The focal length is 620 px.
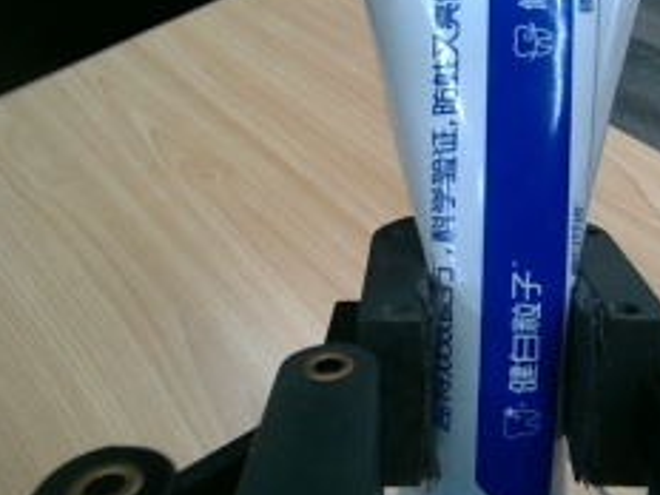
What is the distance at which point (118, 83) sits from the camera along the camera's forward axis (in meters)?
0.446

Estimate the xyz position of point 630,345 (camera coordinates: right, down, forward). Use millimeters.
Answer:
(36, 12, 69)

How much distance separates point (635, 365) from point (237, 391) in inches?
9.33

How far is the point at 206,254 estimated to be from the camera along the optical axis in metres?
0.341

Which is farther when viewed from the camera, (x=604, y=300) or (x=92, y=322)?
(x=92, y=322)

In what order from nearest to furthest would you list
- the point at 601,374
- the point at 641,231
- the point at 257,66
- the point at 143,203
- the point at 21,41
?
the point at 601,374 → the point at 641,231 → the point at 143,203 → the point at 257,66 → the point at 21,41

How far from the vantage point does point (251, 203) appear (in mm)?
360

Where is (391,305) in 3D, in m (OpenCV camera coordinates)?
(0.008, 0.007, 0.077)

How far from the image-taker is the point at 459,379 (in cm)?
8.1

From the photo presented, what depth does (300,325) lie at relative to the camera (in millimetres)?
305

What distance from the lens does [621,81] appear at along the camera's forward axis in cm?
128.6

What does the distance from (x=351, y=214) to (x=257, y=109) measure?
4.48 inches

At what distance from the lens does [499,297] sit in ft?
0.255

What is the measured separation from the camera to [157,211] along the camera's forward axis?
1.200ft

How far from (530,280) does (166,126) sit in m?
0.366

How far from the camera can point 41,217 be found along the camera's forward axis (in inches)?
14.74

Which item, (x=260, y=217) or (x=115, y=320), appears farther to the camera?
(x=260, y=217)

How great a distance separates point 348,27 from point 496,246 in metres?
0.415

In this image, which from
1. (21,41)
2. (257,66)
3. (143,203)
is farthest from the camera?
(21,41)

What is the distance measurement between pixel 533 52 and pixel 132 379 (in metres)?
0.268

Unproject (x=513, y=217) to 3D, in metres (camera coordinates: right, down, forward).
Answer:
(0.023, -0.004, 0.076)

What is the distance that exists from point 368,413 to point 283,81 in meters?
0.387
